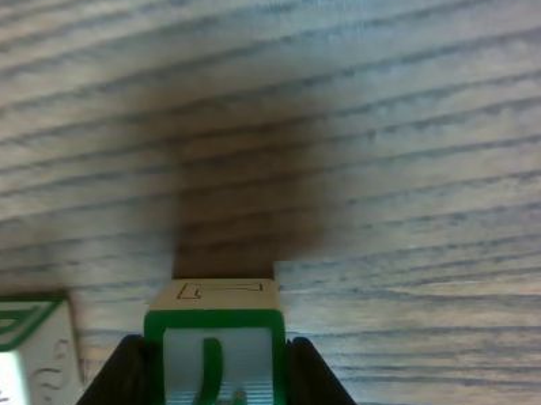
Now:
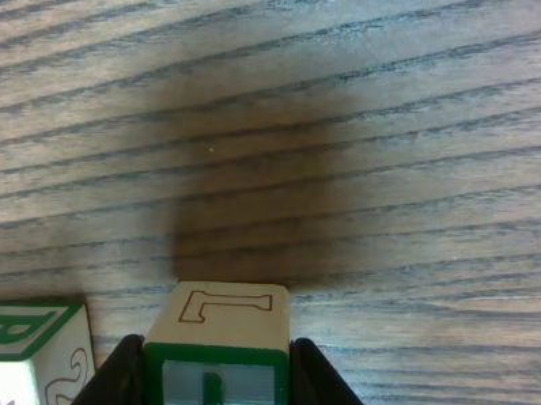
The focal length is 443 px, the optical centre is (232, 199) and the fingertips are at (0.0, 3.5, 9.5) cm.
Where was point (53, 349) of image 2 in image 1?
[37, 341]
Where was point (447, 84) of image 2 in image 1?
[401, 88]
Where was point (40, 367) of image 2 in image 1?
[25, 358]
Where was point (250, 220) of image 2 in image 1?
[224, 216]
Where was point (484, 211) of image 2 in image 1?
[437, 203]
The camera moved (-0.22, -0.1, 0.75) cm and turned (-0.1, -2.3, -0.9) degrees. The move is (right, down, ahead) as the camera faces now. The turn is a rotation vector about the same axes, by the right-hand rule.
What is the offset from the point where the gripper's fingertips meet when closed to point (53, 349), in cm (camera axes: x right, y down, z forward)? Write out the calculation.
In image 1: (37, 341)
Lens distortion: small
Without the rotation = (37, 341) rotated by (0.1, 2.3, 0.9) degrees = (56, 335)
Parallax in y = 335 - 349 = -14 px
Pixels from centre = 335 - 199 = 136 px
Depth = (focal length * move down - pixels from centre * move ahead) / parallax = (443 * (-0.1) - 136 * 0.75) / (-14) = (-44.3 - 102) / (-14) = -146.3 / (-14) = 10.5 cm
Right of the camera = (x - centre x) * depth / focal length = (53 - 232) * 10.5 / 443 = -4.2 cm
Down from the camera = (y - centre y) * depth / focal length = (349 - 199) * 10.5 / 443 = 3.6 cm
From the fingertips = (right, down, depth) - fingertips = (-4.2, 3.6, 10.5) - (0.0, 3.5, 9.5) = (-4.2, 0.1, 1.0) cm
Is that point where the fingertips would close? maybe
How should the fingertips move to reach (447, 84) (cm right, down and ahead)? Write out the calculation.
In image 1: (401, 88)
Lens distortion: small
Without the rotation = (401, 88) rotated by (0.1, 2.3, 0.9) degrees = (424, 88)
Parallax in x = 424 - 447 = -23 px
Pixels from centre = 424 - 232 = 192 px
Depth = (focal length * move right - pixels from centre * move ahead) / parallax = (443 * (-0.22) - 192 * 0.75) / (-23) = (-97.46 - 144) / (-23) = -241.46 / (-23) = 10.5 cm
Right of the camera = (x - centre x) * depth / focal length = (447 - 232) * 10.5 / 443 = 5.1 cm
Down from the camera = (y - centre y) * depth / focal length = (84 - 199) * 10.5 / 443 = -2.7 cm
From the fingertips = (right, down, depth) - fingertips = (5.1, -2.7, 10.5) - (0.0, 3.5, 9.5) = (5.1, -6.2, 1.0) cm
Is that point where the fingertips would close? no
